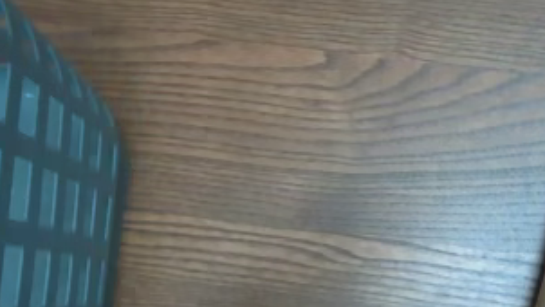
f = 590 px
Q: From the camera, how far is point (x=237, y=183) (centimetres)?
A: 38.9 cm
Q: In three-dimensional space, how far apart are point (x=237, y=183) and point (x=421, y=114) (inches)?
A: 5.0 in
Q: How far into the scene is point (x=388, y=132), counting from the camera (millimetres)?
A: 379 mm
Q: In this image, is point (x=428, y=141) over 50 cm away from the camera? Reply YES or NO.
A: NO
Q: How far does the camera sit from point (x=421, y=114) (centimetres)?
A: 37.8 cm
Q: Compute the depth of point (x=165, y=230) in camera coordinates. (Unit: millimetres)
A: 391 mm
